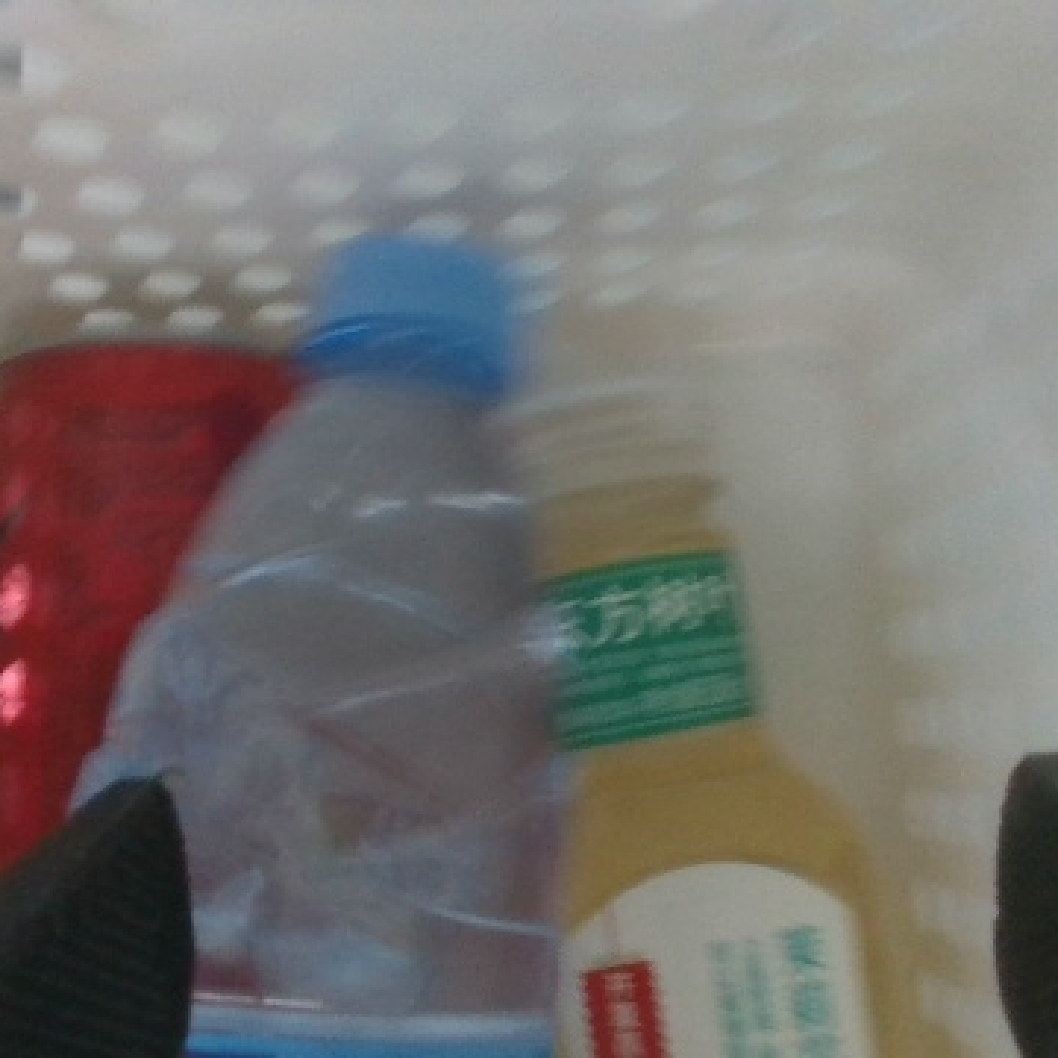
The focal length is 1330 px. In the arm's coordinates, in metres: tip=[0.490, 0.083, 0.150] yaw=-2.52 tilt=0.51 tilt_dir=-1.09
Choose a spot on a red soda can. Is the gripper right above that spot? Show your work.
Red soda can: pixel (92, 592)
Spot straight below the gripper: (548, 820)
Offset right in the image ≈ -0.070 m
Offset up in the image ≈ 0.036 m
Image right, in the arm's axes = (cos(yaw), sin(yaw)) = (cos(-2.52), sin(-2.52)) = (-0.813, -0.582)
Image up, in the arm's axes = (-sin(yaw), cos(yaw)) = (0.582, -0.813)
Move = offset right × image right + offset up × image up = -0.070 × (-0.813, -0.582) + 0.036 × (0.582, -0.813) = (0.078, 0.011) m
Goal = tip + move = (0.490, 0.083) + (0.078, 0.011) = (0.568, 0.094) m
Length of the move = √(0.078² + 0.011²) = 0.079 m
Lined up (within 0.02 m)? 0.079 ≥ 0.02, so no
